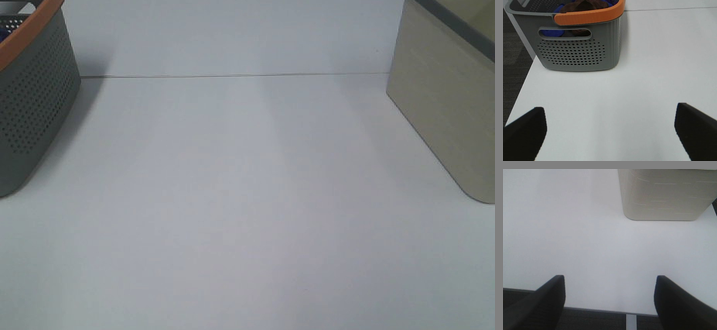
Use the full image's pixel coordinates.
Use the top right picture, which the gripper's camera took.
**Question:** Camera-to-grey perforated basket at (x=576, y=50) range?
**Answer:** 409 millimeters.

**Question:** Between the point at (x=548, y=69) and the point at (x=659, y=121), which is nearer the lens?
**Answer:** The point at (x=659, y=121).

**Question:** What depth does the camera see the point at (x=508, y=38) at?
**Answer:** 1762 millimeters.

